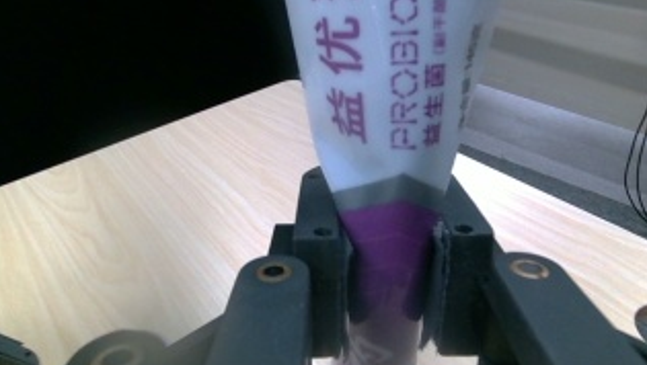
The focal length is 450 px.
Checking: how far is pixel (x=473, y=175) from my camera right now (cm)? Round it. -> about 46cm
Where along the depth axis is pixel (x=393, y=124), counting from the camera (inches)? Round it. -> about 3in
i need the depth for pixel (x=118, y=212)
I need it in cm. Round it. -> about 45cm
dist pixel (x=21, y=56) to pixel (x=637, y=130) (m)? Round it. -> about 1.51m
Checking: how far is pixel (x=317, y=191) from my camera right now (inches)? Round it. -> about 4in
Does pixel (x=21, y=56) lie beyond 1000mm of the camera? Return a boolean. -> false
